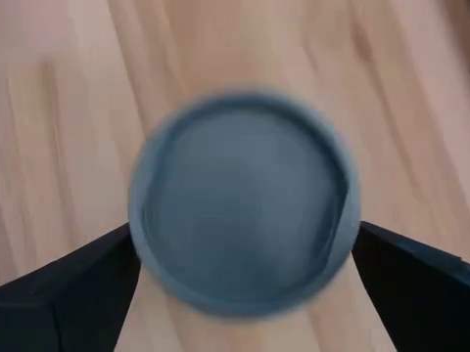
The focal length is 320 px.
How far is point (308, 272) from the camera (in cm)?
9.1
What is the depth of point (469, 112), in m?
0.163
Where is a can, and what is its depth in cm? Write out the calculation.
Location: (244, 199)
Edges: (244, 92), (244, 317)
Size in the image = 317 - 92 = 225 px
Physical size ≈ 6.3 cm
Distance from the camera = focal length * physical size / size in the image = 320 * 6.3 / 225 = 9.0 cm
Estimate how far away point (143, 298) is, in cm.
13.9
